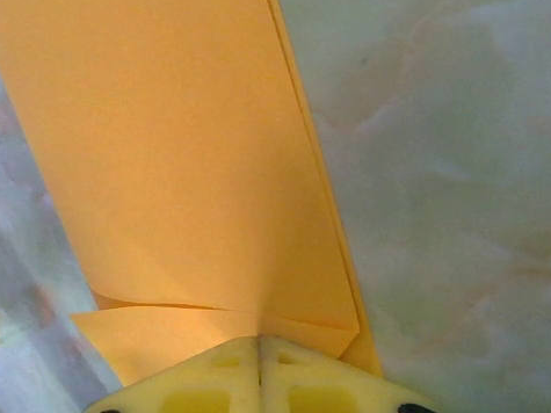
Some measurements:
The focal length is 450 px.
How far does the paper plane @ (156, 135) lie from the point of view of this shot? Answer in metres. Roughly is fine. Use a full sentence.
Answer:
Looking through the camera, the paper plane @ (156, 135) is about 0.09 metres away.
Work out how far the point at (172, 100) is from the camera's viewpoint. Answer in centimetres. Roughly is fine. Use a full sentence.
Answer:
From the lens, the point at (172, 100) is about 9 centimetres away.
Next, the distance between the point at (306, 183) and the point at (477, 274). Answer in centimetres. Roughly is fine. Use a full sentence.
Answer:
Going straight from the point at (306, 183) to the point at (477, 274) covers 3 centimetres.
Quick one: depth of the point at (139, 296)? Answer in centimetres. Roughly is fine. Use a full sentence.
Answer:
Relative to the camera, the point at (139, 296) sits at a depth of 13 centimetres.
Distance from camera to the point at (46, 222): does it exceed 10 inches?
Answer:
No.
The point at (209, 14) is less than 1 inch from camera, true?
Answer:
No.
